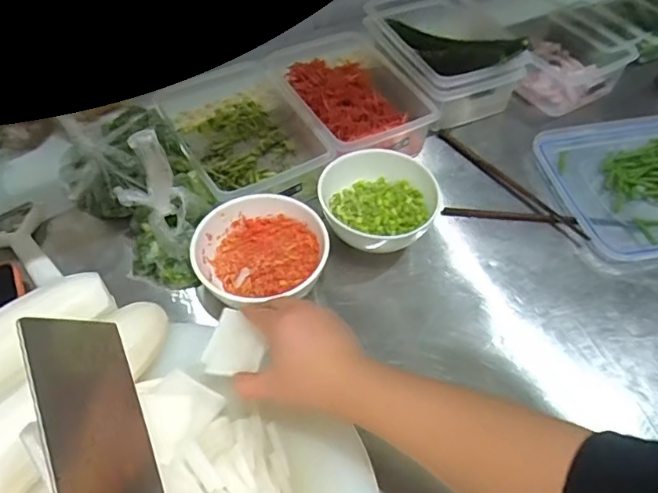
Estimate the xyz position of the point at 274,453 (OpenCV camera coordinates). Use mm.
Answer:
(-45, 174, 452)

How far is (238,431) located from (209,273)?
0.573 ft

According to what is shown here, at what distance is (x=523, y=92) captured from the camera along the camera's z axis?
0.83 meters

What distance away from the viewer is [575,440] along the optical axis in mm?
316

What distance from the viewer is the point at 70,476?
0.26 meters

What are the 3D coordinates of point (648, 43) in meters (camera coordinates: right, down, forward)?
(0.518, -0.329, 0.863)

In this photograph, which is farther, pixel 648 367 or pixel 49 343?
pixel 648 367

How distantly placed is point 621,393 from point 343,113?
492mm

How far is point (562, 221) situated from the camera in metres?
0.66

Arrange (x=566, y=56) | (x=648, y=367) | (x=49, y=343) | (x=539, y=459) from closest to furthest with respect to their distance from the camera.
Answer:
(x=49, y=343) < (x=539, y=459) < (x=648, y=367) < (x=566, y=56)

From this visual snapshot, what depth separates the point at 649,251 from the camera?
638 mm

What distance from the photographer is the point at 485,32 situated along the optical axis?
2.652ft

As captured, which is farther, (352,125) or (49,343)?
(352,125)

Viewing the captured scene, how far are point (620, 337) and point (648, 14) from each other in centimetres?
68.2

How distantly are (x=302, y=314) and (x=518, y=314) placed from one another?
286 millimetres

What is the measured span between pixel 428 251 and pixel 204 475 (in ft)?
1.16

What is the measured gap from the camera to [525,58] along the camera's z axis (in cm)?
75.1

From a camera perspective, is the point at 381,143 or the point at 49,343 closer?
the point at 49,343

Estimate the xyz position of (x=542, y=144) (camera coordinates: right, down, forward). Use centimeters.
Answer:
(28.9, -13.8, 72.2)

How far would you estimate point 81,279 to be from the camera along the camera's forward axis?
53.3 centimetres

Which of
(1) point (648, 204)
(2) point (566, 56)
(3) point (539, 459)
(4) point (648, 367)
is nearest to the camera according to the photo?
(3) point (539, 459)

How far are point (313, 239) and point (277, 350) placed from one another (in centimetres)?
16.7

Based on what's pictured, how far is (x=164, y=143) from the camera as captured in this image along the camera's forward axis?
641 mm
